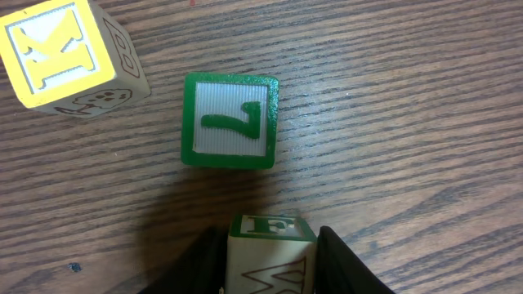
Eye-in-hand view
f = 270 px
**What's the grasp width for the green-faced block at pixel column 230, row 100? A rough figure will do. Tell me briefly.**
The estimated width of the green-faced block at pixel column 230, row 100 is 0.03 metres.

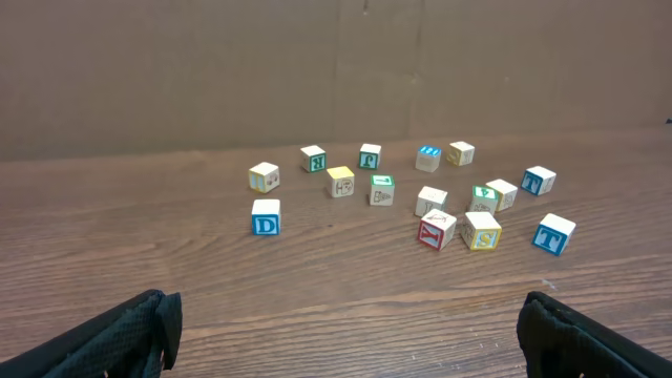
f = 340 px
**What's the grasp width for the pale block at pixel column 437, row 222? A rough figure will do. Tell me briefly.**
The estimated width of the pale block at pixel column 437, row 222 is 0.04 metres.

